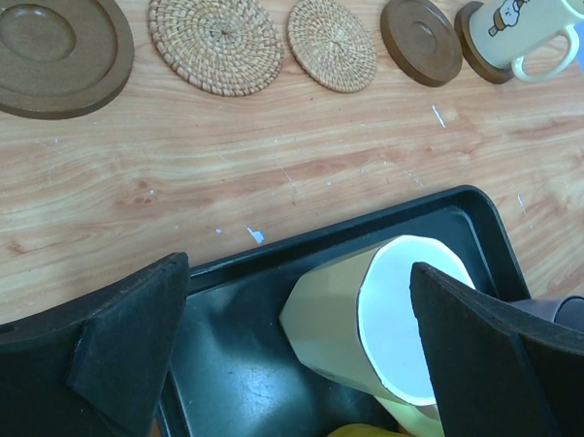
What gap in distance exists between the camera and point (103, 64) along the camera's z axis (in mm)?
248

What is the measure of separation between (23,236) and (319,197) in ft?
0.66

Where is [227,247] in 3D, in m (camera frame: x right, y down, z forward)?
(-0.045, 0.020, 0.265)

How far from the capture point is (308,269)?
0.945ft

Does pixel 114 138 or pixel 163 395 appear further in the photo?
pixel 114 138

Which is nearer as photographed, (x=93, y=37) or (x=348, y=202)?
(x=93, y=37)

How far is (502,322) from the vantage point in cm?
8.4

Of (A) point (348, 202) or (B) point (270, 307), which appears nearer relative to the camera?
(B) point (270, 307)

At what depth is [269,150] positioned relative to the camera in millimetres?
299

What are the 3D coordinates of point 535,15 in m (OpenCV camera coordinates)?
(0.259, -0.216, 0.392)

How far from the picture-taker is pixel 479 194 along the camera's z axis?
0.36 metres

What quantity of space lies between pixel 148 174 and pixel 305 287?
0.13 meters

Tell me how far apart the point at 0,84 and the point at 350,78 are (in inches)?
10.32

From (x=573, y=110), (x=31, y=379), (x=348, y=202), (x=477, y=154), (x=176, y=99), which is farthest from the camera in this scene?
(x=573, y=110)

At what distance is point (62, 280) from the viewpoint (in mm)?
218

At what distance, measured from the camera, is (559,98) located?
53.2 cm

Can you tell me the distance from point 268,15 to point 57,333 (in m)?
0.32

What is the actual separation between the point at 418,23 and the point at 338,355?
0.38 m

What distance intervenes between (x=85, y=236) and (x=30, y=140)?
66 millimetres

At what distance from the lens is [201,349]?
241 mm

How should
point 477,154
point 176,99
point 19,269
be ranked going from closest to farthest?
point 19,269, point 176,99, point 477,154

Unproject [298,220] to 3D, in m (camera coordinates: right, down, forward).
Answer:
(0.005, 0.002, 0.295)

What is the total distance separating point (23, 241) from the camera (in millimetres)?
214
